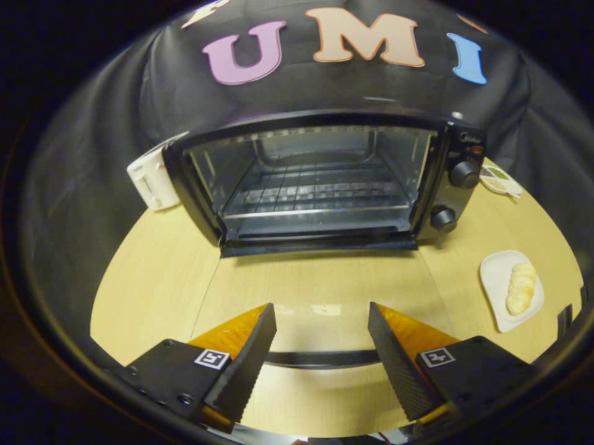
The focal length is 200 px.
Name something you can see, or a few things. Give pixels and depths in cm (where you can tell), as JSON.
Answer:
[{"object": "white appliance", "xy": [152, 180]}, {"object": "light wooden table", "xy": [161, 278], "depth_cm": 28.7}, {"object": "small packet", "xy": [502, 180]}]

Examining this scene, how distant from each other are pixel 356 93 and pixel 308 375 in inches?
29.19

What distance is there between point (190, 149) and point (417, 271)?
12.38 inches

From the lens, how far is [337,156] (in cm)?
38.7

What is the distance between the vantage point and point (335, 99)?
0.510m

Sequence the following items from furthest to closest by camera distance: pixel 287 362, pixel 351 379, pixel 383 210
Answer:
pixel 383 210 > pixel 287 362 > pixel 351 379

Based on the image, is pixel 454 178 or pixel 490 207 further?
pixel 490 207

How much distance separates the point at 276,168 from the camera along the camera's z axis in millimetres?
409

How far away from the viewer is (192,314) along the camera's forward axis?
231 mm

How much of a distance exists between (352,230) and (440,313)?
0.168 meters

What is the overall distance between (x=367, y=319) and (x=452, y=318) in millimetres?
110

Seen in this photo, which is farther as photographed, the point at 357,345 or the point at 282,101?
the point at 282,101

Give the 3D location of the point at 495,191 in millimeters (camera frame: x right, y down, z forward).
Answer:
(456, -93, 295)

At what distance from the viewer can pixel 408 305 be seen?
193 millimetres

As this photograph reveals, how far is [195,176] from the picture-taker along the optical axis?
0.649 ft

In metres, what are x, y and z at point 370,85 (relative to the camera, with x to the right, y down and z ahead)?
(0.200, -0.486, 0.449)

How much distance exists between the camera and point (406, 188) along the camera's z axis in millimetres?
233

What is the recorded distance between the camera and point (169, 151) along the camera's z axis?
0.552 feet
